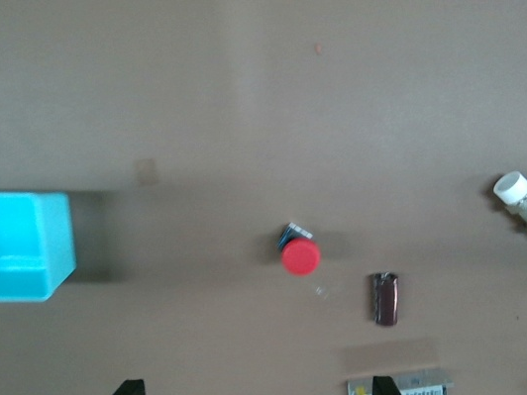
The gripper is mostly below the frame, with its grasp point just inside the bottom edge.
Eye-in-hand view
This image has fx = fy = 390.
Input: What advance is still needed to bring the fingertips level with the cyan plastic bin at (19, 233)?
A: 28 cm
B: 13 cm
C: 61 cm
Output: A
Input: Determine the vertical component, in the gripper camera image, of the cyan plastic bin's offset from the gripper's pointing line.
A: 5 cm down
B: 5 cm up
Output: B
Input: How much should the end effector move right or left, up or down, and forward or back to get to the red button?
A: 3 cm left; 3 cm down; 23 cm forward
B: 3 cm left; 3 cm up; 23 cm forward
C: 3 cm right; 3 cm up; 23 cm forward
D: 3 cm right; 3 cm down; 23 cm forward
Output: C
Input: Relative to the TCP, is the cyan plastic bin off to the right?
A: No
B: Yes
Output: A
